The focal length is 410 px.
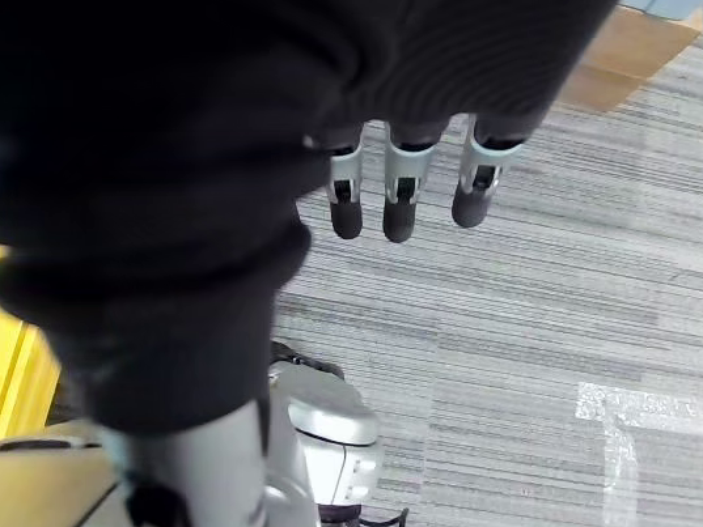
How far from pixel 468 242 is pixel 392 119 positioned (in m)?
0.598

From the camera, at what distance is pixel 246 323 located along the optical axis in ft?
0.274

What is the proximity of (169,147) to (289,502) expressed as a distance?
0.136 metres

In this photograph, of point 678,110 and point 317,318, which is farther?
point 678,110

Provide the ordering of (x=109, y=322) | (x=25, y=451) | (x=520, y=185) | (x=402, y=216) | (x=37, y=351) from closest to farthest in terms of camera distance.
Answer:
(x=109, y=322) → (x=25, y=451) → (x=402, y=216) → (x=37, y=351) → (x=520, y=185)

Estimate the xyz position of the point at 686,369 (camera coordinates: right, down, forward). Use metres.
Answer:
(0.537, 0.171, 0.678)

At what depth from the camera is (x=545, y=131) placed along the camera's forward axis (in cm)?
73.7

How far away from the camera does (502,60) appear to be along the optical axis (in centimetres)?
8.3

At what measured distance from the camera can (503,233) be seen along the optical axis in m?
0.683

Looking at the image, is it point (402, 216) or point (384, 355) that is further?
point (384, 355)

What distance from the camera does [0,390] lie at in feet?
1.065

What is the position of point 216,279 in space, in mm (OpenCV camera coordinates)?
(-25, 3, 74)

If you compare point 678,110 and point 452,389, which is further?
point 678,110

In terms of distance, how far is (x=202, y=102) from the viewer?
0.062 meters

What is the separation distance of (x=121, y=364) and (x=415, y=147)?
0.105m

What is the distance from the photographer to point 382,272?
63.6 cm

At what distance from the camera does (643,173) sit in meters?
0.749

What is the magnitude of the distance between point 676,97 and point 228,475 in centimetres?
99.9

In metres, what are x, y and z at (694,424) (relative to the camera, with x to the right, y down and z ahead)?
(0.539, 0.254, 0.658)

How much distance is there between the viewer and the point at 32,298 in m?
0.075

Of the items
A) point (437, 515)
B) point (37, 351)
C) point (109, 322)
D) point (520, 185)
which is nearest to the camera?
point (109, 322)

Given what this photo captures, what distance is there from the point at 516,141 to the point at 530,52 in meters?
0.047

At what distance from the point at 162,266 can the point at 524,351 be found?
65.7 centimetres
